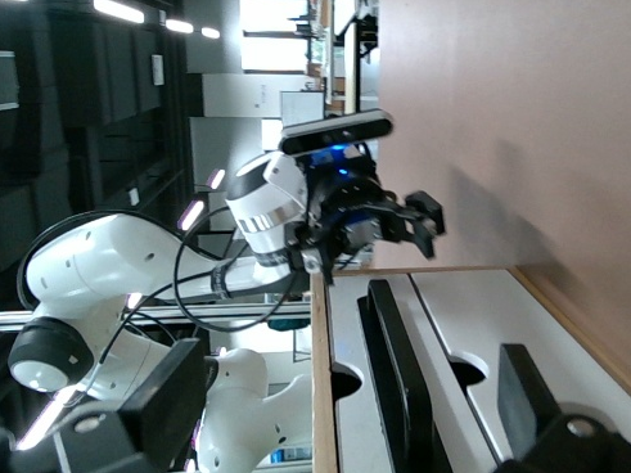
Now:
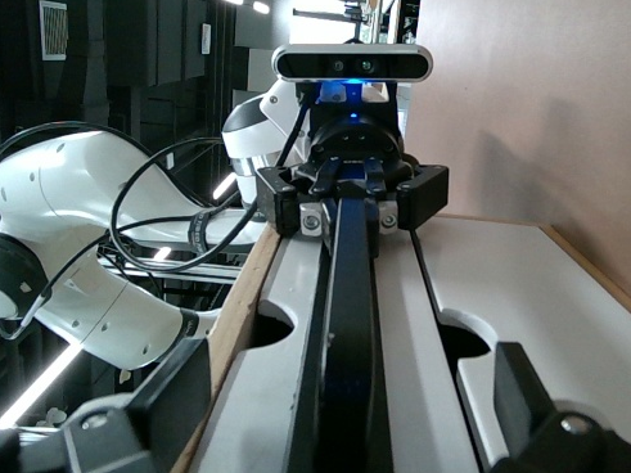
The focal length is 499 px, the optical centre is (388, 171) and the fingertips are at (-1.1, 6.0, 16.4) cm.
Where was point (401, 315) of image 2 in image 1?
[425, 358]
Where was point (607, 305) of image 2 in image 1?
[559, 333]
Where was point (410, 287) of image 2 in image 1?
[423, 330]
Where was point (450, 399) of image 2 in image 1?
[469, 414]
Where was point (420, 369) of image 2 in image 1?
[448, 396]
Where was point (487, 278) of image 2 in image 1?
[475, 320]
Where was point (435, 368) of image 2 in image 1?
[455, 395]
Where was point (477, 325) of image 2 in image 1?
[474, 359]
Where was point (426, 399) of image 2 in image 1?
[455, 416]
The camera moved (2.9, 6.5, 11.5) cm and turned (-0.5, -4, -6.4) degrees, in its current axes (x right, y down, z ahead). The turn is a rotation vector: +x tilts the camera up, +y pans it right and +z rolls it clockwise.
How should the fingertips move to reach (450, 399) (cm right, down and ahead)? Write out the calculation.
Same point in image 1: (469, 414)
Lens distortion: small
Without the rotation = (469, 414) rotated by (0.5, 4, 6.4) degrees = (477, 421)
Shift in x = 477 - 450 = 27 px
Pixels from centre = 477 - 388 = 89 px
Depth = (focal length * move right - pixels from centre * move ahead) / shift = (499 * 2.9 - 89 * 11.5) / 27 = (1447.1 - 1023.5) / 27 = 423.6 / 27 = 15.7 cm
Right of the camera = (x - centre x) * depth / focal length = (450 - 388) * 15.7 / 499 = 2.0 cm
Down from the camera = (y - centre y) * depth / focal length = (399 - 171) * 15.7 / 499 = 7.2 cm
Offset = (right, down, depth) - fingertips = (2.0, 7.2, 15.7) - (-1.1, 6.0, 16.4) = (3.1, 1.2, -0.7) cm
Between the fingers? maybe
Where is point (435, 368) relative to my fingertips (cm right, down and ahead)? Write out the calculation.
Same point in image 1: (455, 395)
Lens distortion: small
Without the rotation = (455, 395) rotated by (0.5, 4, 6.4) degrees = (465, 400)
Shift in y = 400 - 368 = 32 px
Pixels from centre = 400 - 171 = 229 px
Depth = (focal length * move down - pixels from centre * move ahead) / shift = (499 * 6.5 - 229 * 11.5) / 32 = (3243.5 - 2633.5) / 32 = 610 / 32 = 19.1 cm
Right of the camera = (x - centre x) * depth / focal length = (435 - 388) * 19.1 / 499 = 1.8 cm
Down from the camera = (y - centre y) * depth / focal length = (368 - 171) * 19.1 / 499 = 7.5 cm
Offset = (right, down, depth) - fingertips = (1.8, 7.5, 19.1) - (-1.1, 6.0, 16.4) = (2.9, 1.5, 2.7) cm
Between the fingers? no
